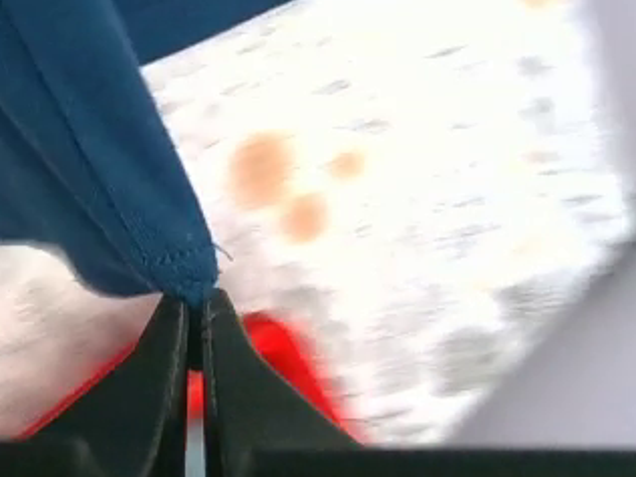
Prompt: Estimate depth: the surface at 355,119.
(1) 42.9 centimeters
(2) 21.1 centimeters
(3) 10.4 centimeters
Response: 1

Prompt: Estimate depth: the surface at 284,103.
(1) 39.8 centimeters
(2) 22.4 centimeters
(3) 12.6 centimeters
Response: 1

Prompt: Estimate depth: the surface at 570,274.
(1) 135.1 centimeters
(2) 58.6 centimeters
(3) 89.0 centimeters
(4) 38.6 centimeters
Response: 2

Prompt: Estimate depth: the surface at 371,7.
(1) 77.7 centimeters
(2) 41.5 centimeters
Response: 2

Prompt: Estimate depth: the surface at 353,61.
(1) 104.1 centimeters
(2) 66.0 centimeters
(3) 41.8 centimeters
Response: 3

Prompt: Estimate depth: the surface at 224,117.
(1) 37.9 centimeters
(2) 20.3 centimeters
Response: 1

